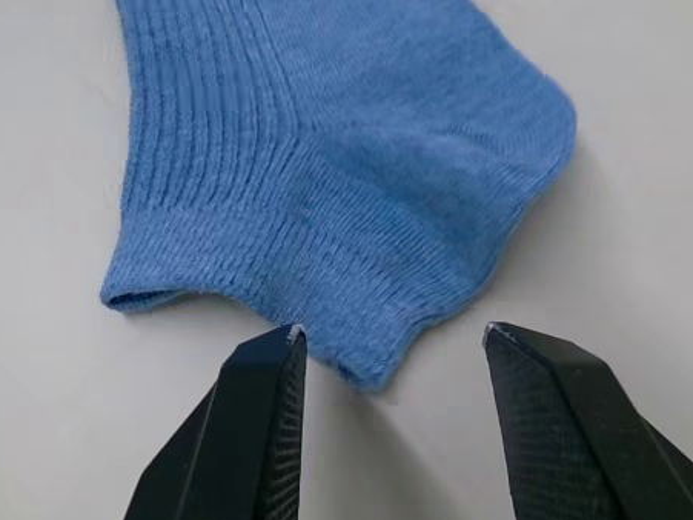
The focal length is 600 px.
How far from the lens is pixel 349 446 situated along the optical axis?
4.18 inches

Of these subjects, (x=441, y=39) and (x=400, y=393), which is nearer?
(x=400, y=393)

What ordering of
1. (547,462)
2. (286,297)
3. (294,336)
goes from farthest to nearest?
(286,297), (294,336), (547,462)

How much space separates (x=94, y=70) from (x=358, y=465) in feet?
0.354

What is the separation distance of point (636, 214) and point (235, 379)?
0.087m

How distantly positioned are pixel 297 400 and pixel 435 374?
0.033 metres

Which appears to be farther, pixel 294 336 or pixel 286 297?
pixel 286 297

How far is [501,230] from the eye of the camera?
10.9cm

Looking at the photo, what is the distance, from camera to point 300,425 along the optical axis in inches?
3.52

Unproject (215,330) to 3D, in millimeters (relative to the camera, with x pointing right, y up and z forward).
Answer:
(-25, -14, 116)

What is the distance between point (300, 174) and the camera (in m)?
0.123

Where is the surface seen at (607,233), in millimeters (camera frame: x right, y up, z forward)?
(51, 5, 117)

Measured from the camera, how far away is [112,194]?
130 millimetres

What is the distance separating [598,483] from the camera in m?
0.059

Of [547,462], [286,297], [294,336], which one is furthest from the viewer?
[286,297]

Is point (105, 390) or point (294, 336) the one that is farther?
point (105, 390)

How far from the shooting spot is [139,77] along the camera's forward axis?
13.6 centimetres

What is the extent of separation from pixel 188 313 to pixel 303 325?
0.079 feet

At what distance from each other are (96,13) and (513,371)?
0.130 metres

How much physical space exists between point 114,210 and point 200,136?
2.4 centimetres

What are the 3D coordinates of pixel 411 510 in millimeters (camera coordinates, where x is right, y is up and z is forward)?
(11, -43, 101)

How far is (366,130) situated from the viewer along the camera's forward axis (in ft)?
0.408

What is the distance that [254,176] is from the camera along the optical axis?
0.123 metres
